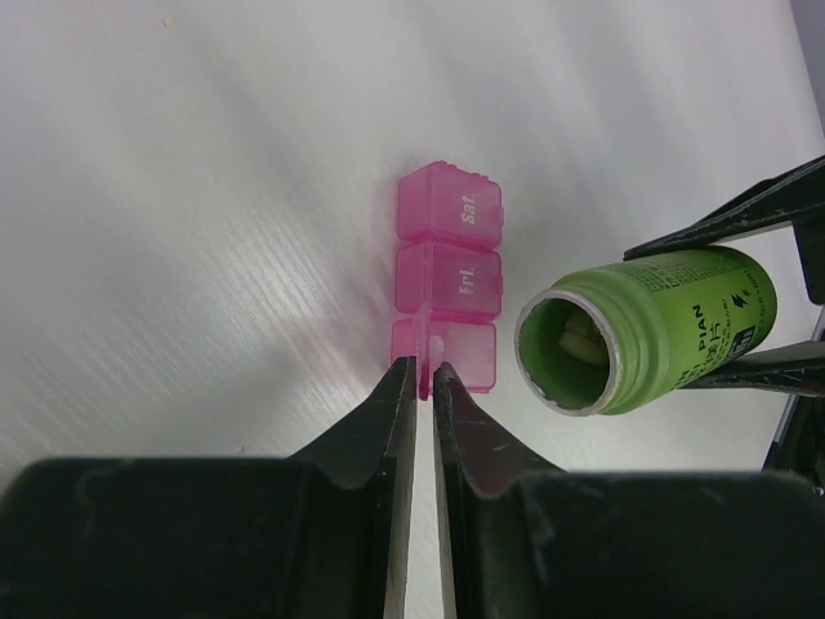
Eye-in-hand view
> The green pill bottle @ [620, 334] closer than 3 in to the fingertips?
yep
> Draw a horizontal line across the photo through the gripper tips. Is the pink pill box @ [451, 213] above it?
yep
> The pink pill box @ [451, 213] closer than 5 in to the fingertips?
yep
